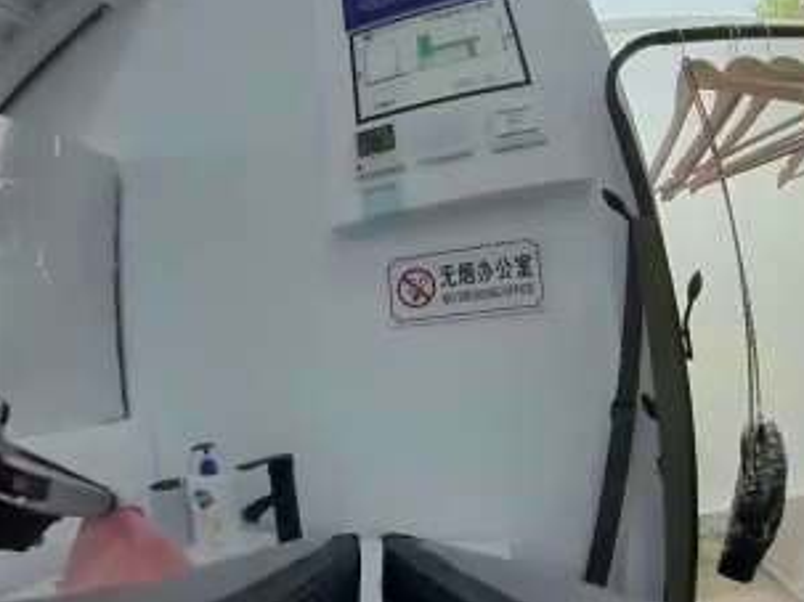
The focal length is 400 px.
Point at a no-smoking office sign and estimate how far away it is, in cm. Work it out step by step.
Pixel: (468, 285)
Opposite edges: (388, 290), (543, 274)
Apparent size = sqrt((543 - 388)^2 + (290 - 274)^2) = 156 px
True size: about 25.5 cm
Distance = focal length * true size / apparent size = 400 * 25.5 / 156 = 65.4 cm
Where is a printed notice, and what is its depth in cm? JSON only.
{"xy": [433, 1], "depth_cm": 61.7}
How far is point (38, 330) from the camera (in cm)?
69.1
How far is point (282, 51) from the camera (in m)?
0.767
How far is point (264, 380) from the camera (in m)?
0.754
